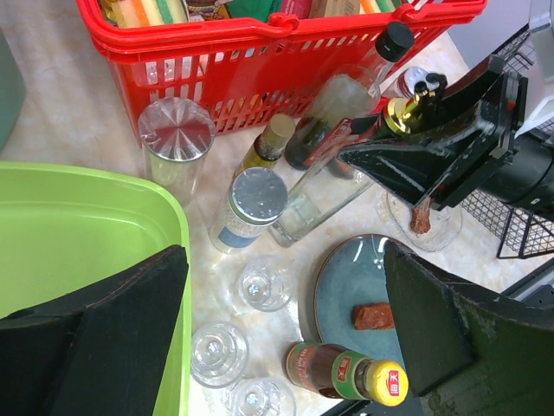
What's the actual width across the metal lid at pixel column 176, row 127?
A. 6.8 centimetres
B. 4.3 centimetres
A
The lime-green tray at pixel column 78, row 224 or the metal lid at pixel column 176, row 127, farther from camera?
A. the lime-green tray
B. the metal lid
A
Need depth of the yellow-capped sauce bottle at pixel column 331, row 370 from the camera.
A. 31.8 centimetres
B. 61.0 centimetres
A
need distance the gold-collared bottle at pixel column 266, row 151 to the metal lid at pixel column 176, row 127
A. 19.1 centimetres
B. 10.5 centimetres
B
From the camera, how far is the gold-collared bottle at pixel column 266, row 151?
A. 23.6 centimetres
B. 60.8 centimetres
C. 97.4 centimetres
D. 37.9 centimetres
D
